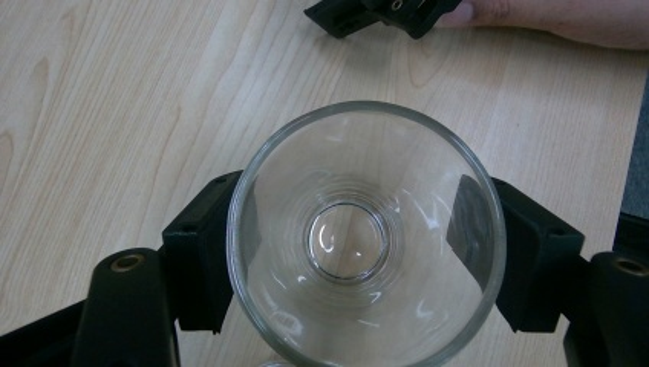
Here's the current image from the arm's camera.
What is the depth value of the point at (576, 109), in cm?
18.9
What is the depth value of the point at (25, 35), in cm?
20.9
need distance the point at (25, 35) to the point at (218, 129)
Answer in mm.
142
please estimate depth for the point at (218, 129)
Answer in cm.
19.5
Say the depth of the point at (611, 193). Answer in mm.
181
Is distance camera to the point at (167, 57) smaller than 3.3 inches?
no
